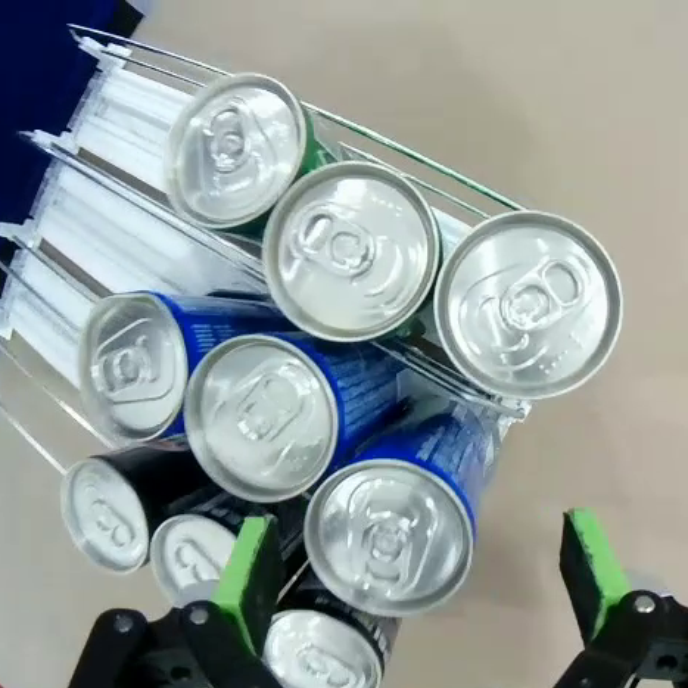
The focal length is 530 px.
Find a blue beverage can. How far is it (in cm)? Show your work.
Pixel: (280, 405)
Opposite edges: (292, 333), (292, 495)
Span in the image = 495 - 333 = 162 px
Real span ≈ 5.0 cm
Distance from the camera = focal length * real span / span in the image = 530 * 5.0 / 162 = 16.4 cm
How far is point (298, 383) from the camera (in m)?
0.155
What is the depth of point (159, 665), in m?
0.083
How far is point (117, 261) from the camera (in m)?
0.310
